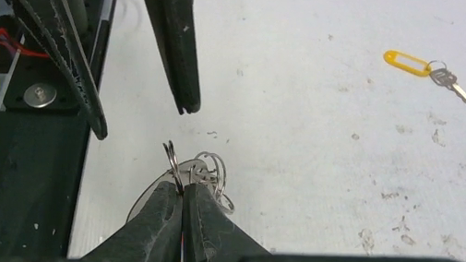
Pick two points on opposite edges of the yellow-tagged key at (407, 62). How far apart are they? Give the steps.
Actual size ~ 5.0 cm
Edges: (384, 54), (430, 71)
Apparent size = sqrt((430 - 384)**2 + (71 - 54)**2) = 49 px
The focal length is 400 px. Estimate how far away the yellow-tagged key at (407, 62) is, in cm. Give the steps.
Distance from the camera = focal length * actual size / apparent size = 400 * 5.0 / 49 = 40.8 cm
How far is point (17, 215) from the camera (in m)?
0.309
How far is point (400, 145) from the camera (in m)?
0.361
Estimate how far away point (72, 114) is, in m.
0.368
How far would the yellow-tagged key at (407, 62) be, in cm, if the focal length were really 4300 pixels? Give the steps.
Distance from the camera = focal length * actual size / apparent size = 4300 * 5.0 / 49 = 438.8 cm
